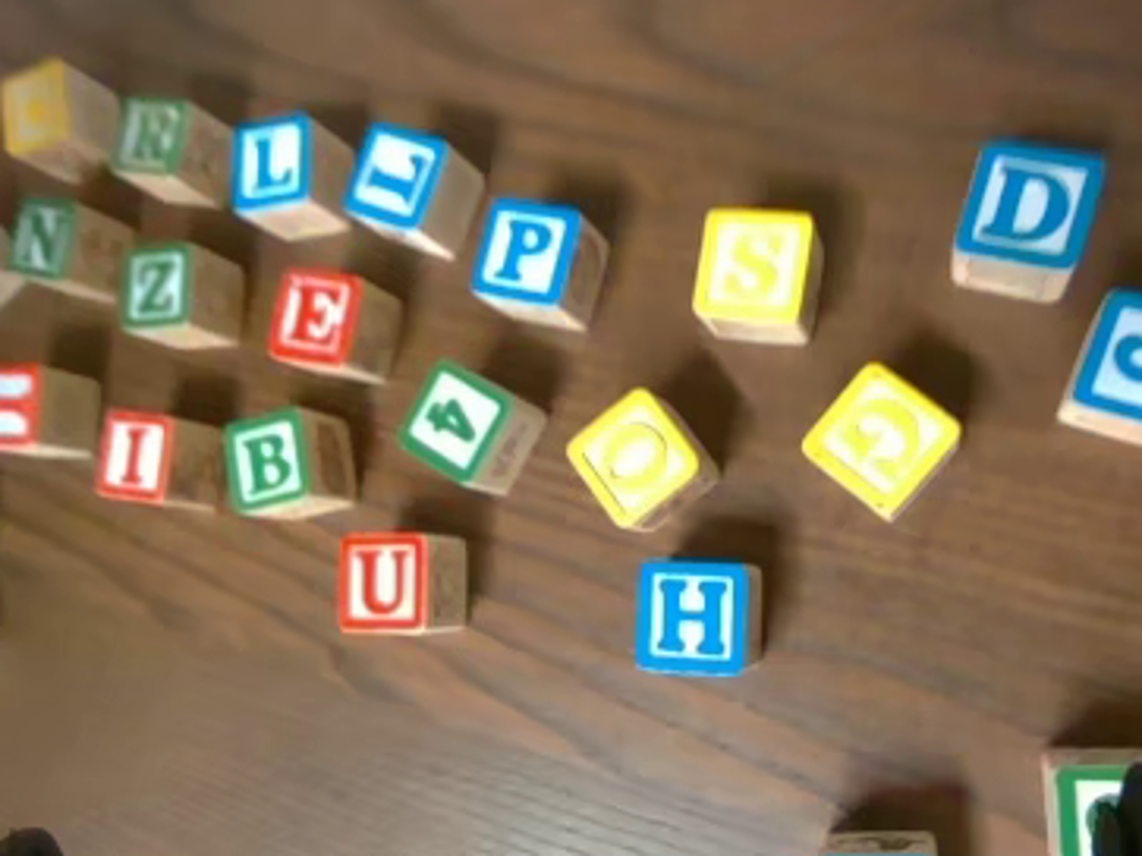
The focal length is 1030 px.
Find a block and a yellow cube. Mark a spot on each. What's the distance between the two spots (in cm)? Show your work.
Block: pixel (1030, 202), depth ≈ 26.0 cm
Yellow cube: pixel (640, 461), depth ≈ 29.1 cm
Gap across the image ≈ 11.7 cm
Depth gap = 29.1 − 26.0 = 3.1 cm
Distance = √(gap across the image² + depth gap²) = √(11.7² + 3.1²) = 12.1 cm
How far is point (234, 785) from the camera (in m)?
0.36
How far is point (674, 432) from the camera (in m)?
0.29
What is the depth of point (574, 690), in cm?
32.4
